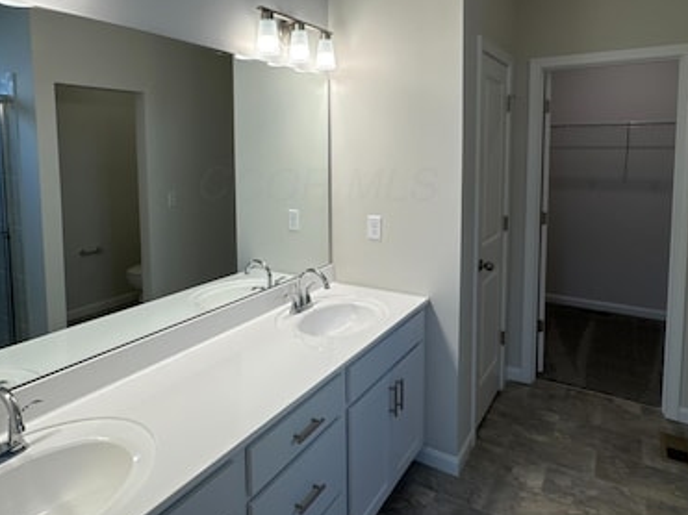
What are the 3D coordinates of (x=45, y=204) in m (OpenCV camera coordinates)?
(-0.85, -0.16, 1.33)

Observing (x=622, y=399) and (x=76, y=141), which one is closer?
(x=76, y=141)

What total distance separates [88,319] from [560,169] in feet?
13.7

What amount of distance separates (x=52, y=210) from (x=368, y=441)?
4.51 feet

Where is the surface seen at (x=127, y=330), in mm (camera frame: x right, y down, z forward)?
(-701, 222, 1572)

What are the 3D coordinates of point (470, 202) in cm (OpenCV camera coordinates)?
(58, -27, 228)

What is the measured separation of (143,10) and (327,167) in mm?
1204

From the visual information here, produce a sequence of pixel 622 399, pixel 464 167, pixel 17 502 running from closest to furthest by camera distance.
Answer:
pixel 17 502 → pixel 464 167 → pixel 622 399

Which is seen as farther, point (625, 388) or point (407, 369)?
point (625, 388)

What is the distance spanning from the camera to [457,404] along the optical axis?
243 cm

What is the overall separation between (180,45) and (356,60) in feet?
3.16

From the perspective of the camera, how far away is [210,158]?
184 centimetres

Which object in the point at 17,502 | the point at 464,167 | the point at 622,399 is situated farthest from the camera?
the point at 622,399

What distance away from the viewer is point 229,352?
5.81ft

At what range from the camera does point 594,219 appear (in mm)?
4448

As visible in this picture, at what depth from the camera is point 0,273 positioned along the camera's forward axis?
1263 millimetres

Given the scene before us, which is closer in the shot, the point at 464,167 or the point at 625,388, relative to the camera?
the point at 464,167

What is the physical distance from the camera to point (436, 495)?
2.36 m

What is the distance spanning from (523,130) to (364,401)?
6.53 feet

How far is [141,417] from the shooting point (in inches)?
53.1

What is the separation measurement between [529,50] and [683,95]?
0.84 m

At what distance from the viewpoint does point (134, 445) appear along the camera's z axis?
48.5 inches

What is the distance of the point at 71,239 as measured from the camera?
1419 millimetres
